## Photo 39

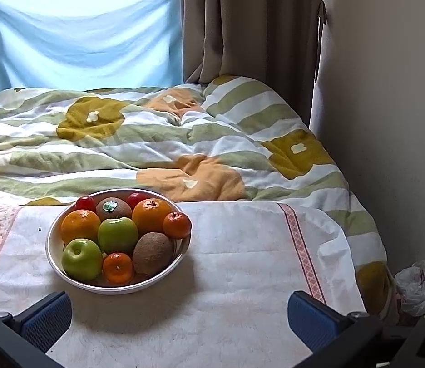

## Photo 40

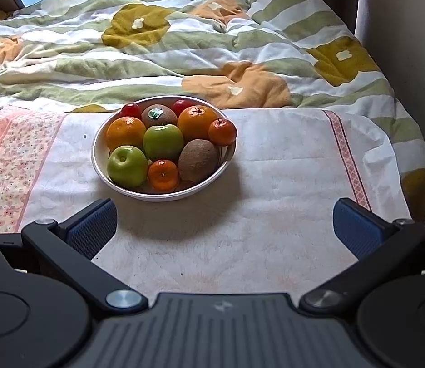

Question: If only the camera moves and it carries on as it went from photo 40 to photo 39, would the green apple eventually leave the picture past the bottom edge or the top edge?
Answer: The bottom edge

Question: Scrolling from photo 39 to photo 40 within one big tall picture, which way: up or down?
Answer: Down

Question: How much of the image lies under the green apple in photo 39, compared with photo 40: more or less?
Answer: Less

